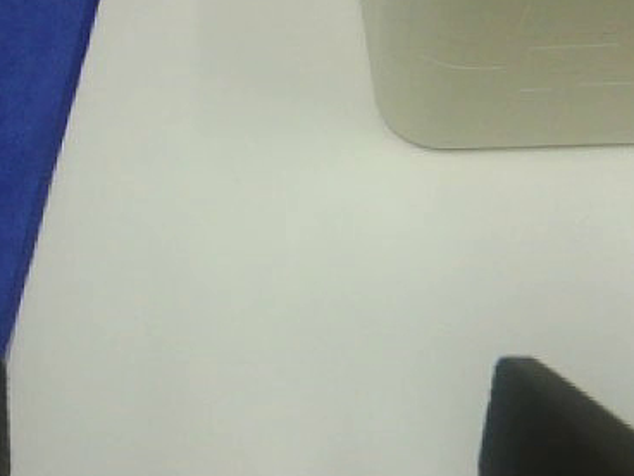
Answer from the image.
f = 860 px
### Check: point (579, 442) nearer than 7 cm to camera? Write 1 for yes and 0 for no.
0

